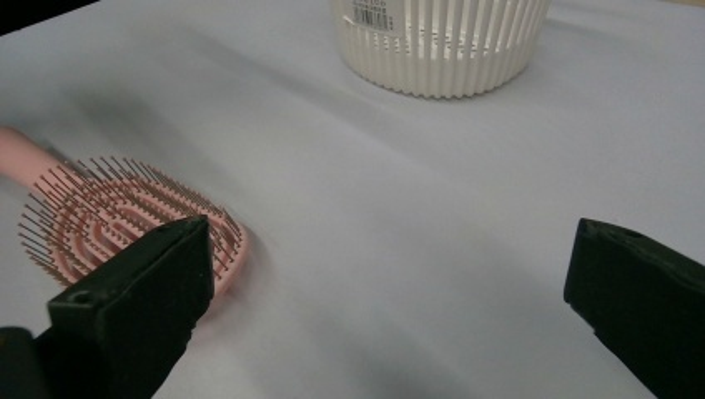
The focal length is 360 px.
* **point <57, 195> distance from viewpoint:** 20.1cm
* **distance camera to the hairbrush near <125, 220>:** 19.3cm
* **point <338, 339> camera distance:** 15.3cm
